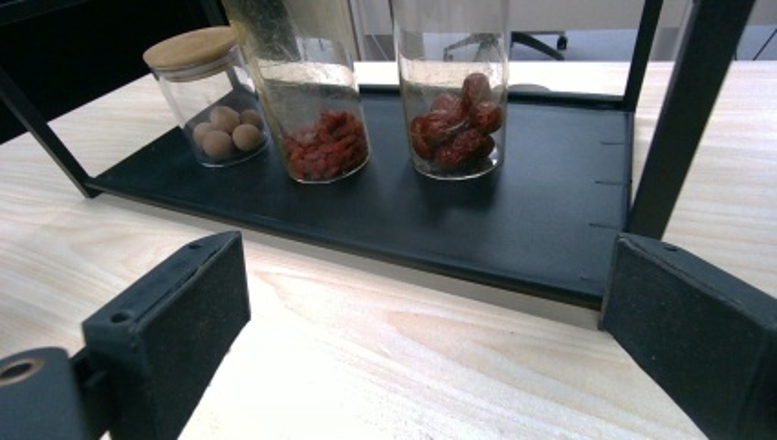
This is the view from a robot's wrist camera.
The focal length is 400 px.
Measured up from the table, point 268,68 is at 9 cm.
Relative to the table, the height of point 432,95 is 7 cm.
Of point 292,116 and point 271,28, point 271,28 is higher.
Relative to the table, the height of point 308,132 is 5 cm.
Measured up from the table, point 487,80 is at 7 cm.
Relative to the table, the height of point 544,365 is 0 cm.
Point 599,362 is 0 cm above the table.
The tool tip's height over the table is 8 cm.
